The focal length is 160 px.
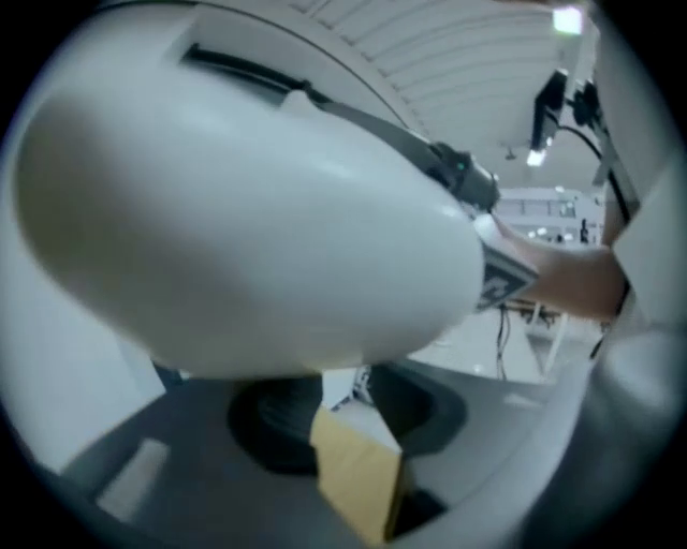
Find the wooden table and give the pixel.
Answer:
(360, 484)

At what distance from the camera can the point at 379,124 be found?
100 mm
